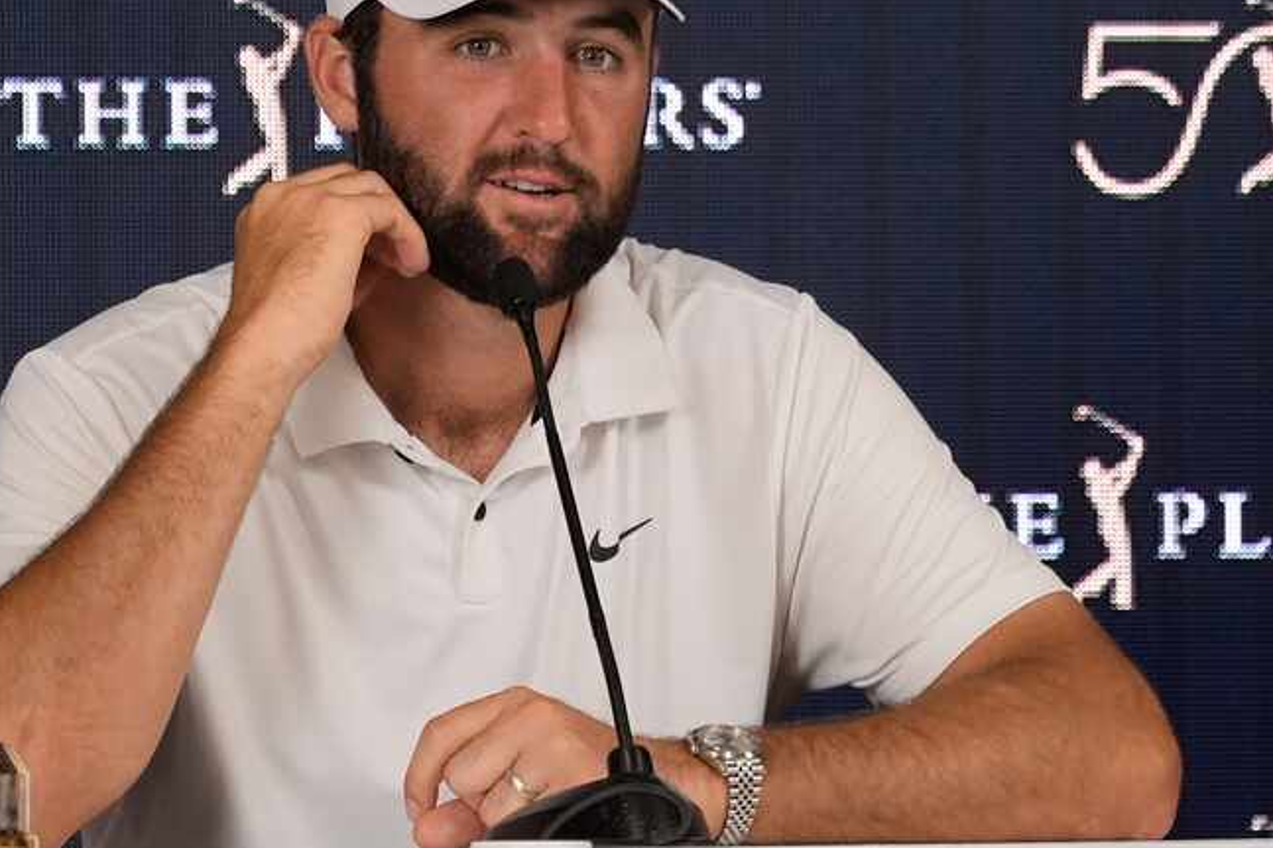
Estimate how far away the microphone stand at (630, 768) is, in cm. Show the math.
Edges: (497, 264), (678, 846)
Actual size ≈ 30.4 cm
Apparent size = sqrt((678 - 497)^2 + (846 - 264)^2) = 609 px
Focal length ≈ 10570 px
Depth = focal length * actual size / apparent size = 10570 * 30.4 / 609 = 527.6 cm
